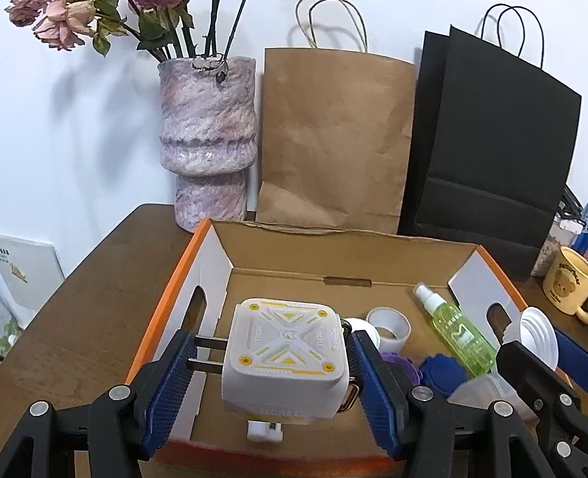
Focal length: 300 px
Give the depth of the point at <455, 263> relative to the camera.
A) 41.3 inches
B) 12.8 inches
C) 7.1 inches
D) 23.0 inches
B

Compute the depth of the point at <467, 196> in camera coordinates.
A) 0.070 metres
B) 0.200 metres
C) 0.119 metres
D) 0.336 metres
D

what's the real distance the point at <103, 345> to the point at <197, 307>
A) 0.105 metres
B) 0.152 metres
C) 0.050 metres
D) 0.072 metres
A

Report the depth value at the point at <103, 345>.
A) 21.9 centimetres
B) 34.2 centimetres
A

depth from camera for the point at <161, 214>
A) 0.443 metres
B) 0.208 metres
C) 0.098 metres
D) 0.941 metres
A

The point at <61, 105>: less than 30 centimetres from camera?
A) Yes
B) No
B

